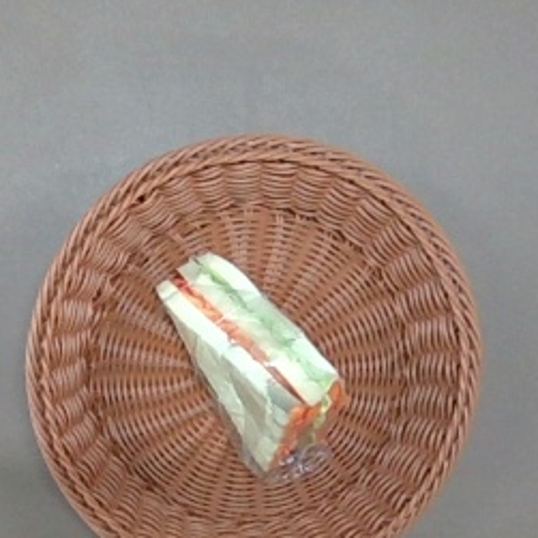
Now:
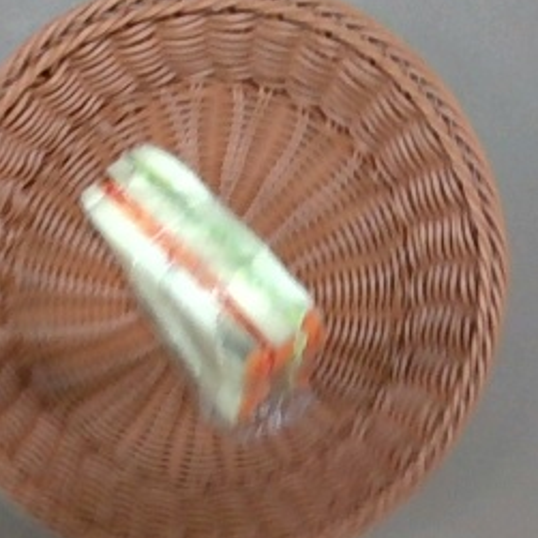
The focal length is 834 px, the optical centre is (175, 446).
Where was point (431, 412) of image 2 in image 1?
[421, 467]
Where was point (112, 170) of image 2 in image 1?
[182, 270]
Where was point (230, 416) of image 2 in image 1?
[264, 464]
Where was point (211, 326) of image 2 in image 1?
[262, 388]
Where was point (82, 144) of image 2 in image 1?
[159, 249]
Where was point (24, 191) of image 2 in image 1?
[112, 282]
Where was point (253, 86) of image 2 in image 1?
[292, 214]
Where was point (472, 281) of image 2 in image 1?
[454, 367]
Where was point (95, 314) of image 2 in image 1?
[160, 379]
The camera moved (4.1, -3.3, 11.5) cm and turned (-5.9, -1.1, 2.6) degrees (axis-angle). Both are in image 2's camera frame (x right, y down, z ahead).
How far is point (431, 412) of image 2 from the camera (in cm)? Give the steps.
Match in image 1: (421, 467)
Lens distortion: small
Corrected for the turn = (421, 467) rotated by (5.9, 1.1, -2.6) degrees = (438, 369)
Parallax in y = 369 - 412 = -43 px
Pixels from centre = 369 - 446 = -77 px
Depth = (focal length × move down - pixels from centre × move ahead) / parallax = (834 × (-3.3) - (-77) × 11.5) / (-43) = (-2752.2 - (-885.5)) / (-43) = -1866.7 / (-43) = 43.4 cm
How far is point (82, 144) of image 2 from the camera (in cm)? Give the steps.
Match in image 1: (159, 249)
Lens distortion: small
Corrected for the turn = (159, 249) rotated by (5.9, 1.1, -2.6) degrees = (164, 156)
Parallax in x = 164 - 82 = 82 px
Pixels from centre = 164 - 175 = -11 px
Depth = (focal length × move right - pixels from centre × move ahead) / parallax = (834 × 4.1 - (-11) × 11.5) / 82 = (3419.4 - (-126.5)) / 82 = 3545.9 / 82 = 43.2 cm
